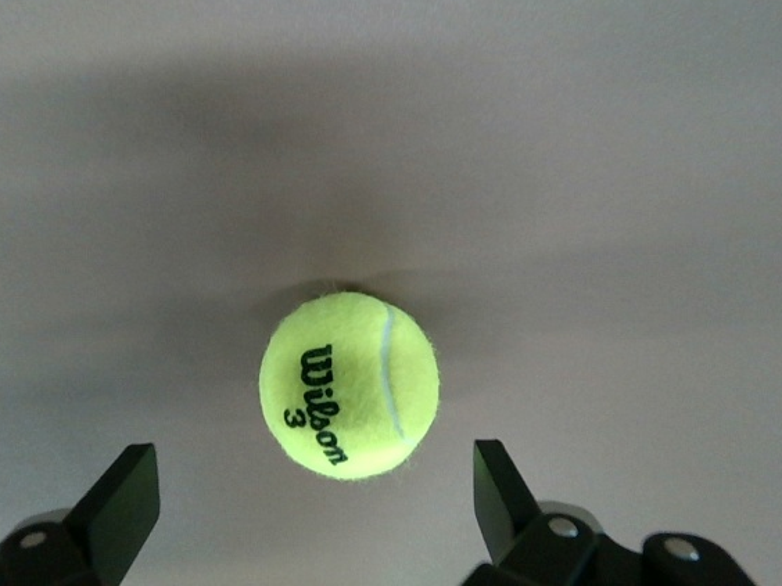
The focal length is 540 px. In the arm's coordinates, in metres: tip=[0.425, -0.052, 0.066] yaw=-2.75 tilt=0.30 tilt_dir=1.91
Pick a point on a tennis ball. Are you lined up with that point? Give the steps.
Tennis ball: pixel (350, 381)
Going straight down, the gripper lands at: (317, 428)
Offset right in the image: about 0.010 m
Offset up in the image: about 0.014 m
Image right, in the arm's axes = (cos(yaw), sin(yaw)) = (cos(-2.75), sin(-2.75)) = (-0.924, -0.382)
Image up, in the arm's axes = (-sin(yaw), cos(yaw)) = (0.382, -0.924)
Move = offset right * image right + offset up * image up = 0.010 * (-0.924, -0.382) + 0.014 * (0.382, -0.924) = (-0.004, -0.017) m
Goal = tip + move = (0.425, -0.052) + (-0.004, -0.017) = (0.421, -0.069) m
Length of the move = sqrt((-0.004)^2 + (-0.017)^2) = 0.017 m
Lined up (within 0.02 m)? 0.017 < 0.02, so yes
